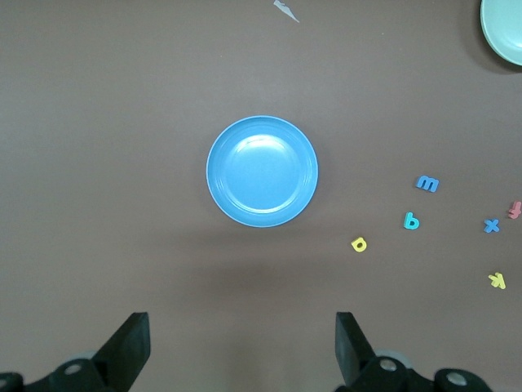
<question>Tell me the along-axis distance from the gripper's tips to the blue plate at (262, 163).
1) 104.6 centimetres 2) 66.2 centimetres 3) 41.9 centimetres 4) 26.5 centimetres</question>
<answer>3</answer>
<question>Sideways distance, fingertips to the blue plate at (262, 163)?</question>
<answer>right by 0.7 centimetres</answer>
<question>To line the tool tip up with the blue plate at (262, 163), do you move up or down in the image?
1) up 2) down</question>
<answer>1</answer>
